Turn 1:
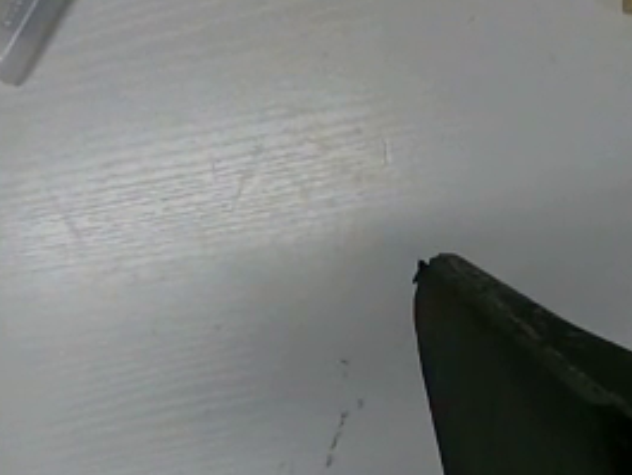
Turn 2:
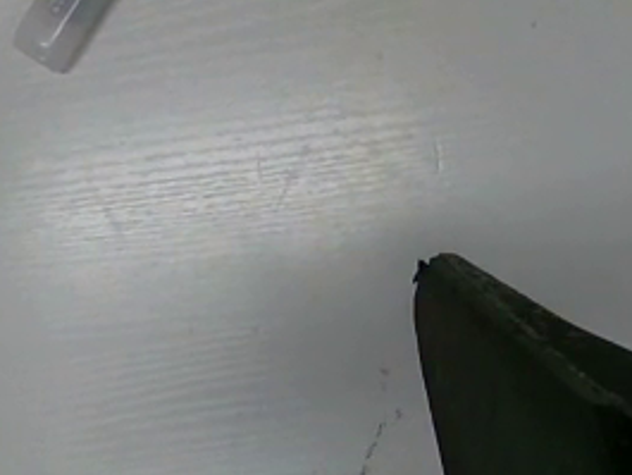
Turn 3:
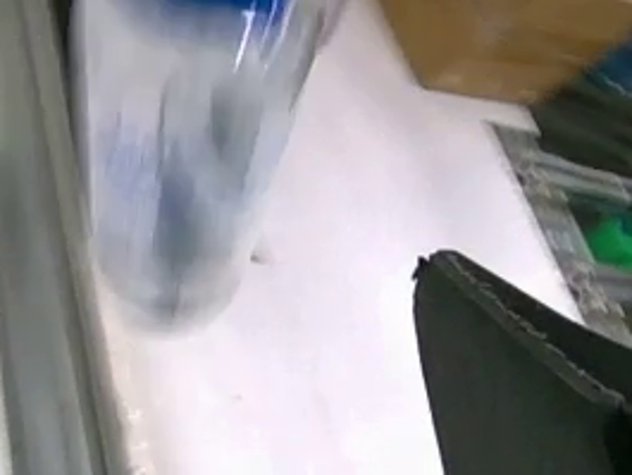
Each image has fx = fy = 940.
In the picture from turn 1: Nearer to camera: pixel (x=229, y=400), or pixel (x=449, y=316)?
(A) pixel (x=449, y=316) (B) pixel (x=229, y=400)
(A) pixel (x=449, y=316)

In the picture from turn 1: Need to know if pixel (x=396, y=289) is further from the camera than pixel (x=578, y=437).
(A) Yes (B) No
(A) Yes

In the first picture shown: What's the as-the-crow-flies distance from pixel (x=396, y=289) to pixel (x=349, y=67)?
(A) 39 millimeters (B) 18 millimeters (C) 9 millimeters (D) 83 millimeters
(D) 83 millimeters

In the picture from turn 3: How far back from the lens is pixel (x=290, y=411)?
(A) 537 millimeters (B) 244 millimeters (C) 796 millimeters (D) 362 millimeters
(A) 537 millimeters

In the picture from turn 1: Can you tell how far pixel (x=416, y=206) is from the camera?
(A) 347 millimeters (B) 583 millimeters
(A) 347 millimeters

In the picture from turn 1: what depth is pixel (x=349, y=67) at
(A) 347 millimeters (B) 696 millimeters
(A) 347 millimeters

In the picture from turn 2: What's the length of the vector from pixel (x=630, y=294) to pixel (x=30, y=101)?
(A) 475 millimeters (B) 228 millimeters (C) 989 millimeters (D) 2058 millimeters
(B) 228 millimeters

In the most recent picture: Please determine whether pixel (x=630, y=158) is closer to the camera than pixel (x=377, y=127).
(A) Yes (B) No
(B) No

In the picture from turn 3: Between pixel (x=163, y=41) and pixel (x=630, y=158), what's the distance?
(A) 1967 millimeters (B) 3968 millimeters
(B) 3968 millimeters

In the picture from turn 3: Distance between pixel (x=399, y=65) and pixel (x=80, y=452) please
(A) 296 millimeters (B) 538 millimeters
(B) 538 millimeters

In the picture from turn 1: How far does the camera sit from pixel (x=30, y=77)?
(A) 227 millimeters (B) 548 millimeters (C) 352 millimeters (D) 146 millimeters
(C) 352 millimeters

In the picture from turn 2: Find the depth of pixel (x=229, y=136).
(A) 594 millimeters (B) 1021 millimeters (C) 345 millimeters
(C) 345 millimeters

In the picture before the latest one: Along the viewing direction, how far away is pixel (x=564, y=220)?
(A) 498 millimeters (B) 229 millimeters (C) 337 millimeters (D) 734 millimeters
(C) 337 millimeters

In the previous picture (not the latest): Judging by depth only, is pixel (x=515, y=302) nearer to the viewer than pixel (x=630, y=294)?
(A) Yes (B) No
(A) Yes

